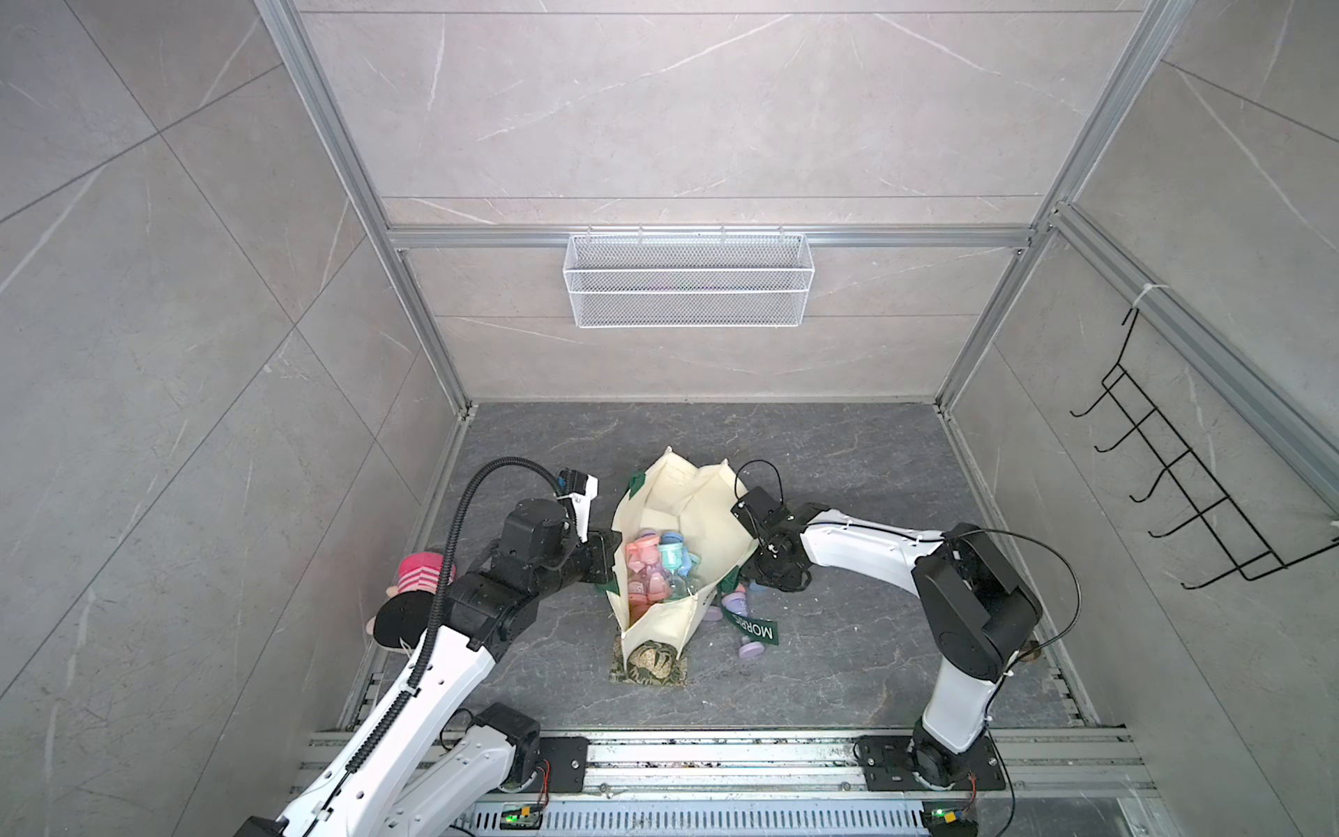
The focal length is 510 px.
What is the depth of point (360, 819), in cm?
39.5
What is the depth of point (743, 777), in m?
0.743
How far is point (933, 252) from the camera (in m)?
0.980
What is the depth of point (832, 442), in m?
1.164
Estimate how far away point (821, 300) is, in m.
1.061
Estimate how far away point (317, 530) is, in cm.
79.1
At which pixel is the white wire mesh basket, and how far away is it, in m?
(738, 289), 0.956 m
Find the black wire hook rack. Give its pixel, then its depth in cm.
(1254, 556), 59.4 cm
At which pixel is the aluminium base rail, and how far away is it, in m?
(645, 783), 0.743 m
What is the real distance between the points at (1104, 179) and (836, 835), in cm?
108.6
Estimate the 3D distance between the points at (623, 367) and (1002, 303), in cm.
81.2
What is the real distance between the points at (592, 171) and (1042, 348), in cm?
88.8
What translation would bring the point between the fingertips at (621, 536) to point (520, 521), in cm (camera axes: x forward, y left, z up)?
-21.6, 8.1, 5.5
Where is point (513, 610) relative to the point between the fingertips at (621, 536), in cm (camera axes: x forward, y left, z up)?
-24.0, 8.0, -3.1
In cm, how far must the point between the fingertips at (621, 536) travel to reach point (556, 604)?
26.2
